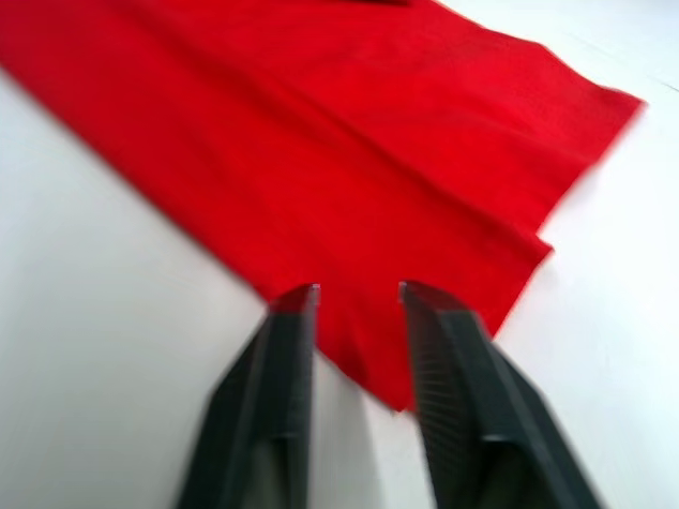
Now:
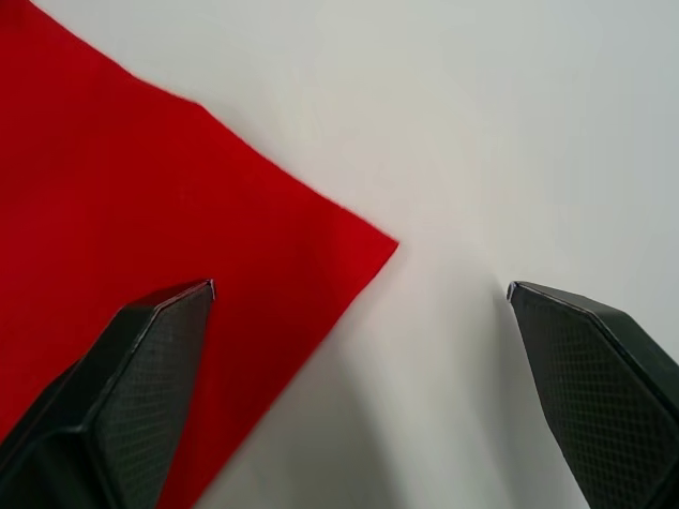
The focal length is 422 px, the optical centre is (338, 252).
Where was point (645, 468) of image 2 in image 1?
on the gripper
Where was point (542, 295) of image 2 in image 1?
on the gripper
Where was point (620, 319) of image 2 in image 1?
on the gripper
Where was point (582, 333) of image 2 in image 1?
on the gripper
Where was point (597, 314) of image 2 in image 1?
on the gripper
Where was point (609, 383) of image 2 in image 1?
on the gripper
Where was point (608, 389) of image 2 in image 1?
on the gripper
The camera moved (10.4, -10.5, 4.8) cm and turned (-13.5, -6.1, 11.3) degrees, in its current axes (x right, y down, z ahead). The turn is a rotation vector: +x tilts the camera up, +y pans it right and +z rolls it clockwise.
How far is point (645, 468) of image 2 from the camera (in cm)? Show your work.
Match in image 1: it moves with the camera, so can't triangulate
Estimated depth ≈ 5.8 cm
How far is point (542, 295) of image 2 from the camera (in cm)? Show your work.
Match in image 1: it moves with the camera, so can't triangulate
Estimated depth ≈ 8.8 cm
